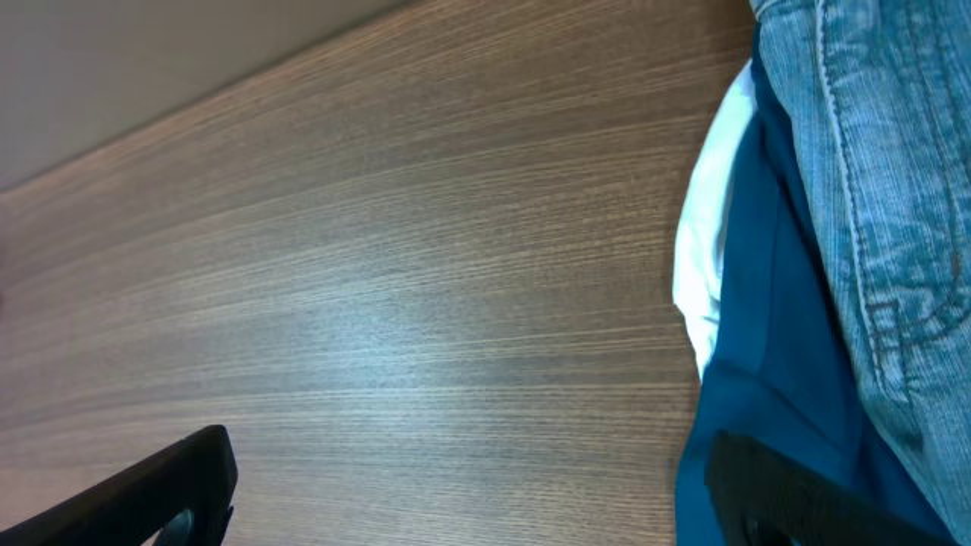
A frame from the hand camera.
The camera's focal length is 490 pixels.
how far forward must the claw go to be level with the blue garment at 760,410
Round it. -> 8 cm or so.
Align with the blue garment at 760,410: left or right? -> Right for the blue garment at 760,410.
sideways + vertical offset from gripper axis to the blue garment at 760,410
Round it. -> You'd move 11 cm right and 6 cm down.
